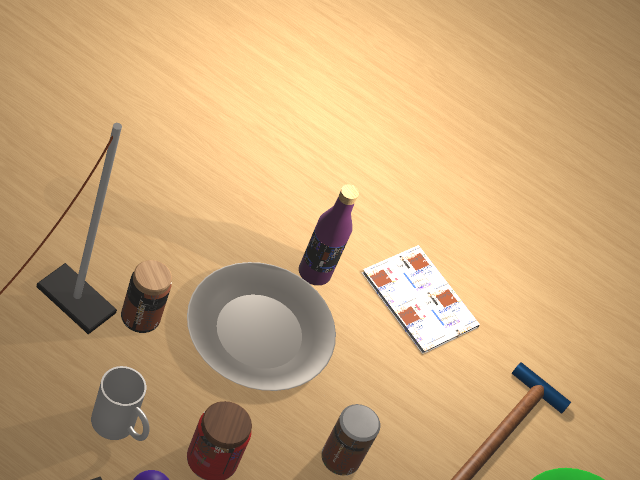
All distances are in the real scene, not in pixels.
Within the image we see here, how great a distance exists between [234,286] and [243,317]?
0.060 metres

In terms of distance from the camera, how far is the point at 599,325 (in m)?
2.858

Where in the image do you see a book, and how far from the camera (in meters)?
(420, 299), 2.775 meters

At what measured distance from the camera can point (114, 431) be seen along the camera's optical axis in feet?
8.038

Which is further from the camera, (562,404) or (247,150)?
(247,150)

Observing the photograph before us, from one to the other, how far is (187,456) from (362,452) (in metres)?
0.274

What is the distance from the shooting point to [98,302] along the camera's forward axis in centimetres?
259.7

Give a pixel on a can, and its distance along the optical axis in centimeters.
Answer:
(350, 439), 244.8 centimeters

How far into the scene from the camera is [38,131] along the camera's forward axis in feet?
9.169

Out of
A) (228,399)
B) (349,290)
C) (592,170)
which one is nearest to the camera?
(228,399)

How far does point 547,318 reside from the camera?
9.309 feet

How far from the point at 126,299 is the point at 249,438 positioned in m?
0.324

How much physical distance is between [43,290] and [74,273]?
0.061 metres

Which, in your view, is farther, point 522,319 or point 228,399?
point 522,319

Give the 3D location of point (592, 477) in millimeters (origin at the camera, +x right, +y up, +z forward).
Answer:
(454, -395, 2631)

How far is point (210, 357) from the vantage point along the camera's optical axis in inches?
101.78

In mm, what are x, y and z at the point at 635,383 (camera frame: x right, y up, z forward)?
(559, -254, 2801)

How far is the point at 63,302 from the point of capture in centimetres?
258.0

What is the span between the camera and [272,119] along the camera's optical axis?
295.2 centimetres
